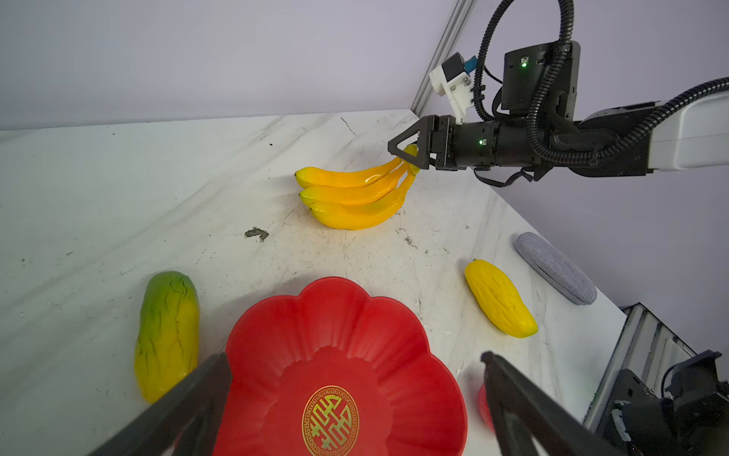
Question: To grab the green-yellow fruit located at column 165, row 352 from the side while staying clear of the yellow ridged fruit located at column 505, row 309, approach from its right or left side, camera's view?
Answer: left

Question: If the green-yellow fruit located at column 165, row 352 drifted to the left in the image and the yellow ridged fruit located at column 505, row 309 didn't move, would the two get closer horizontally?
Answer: no

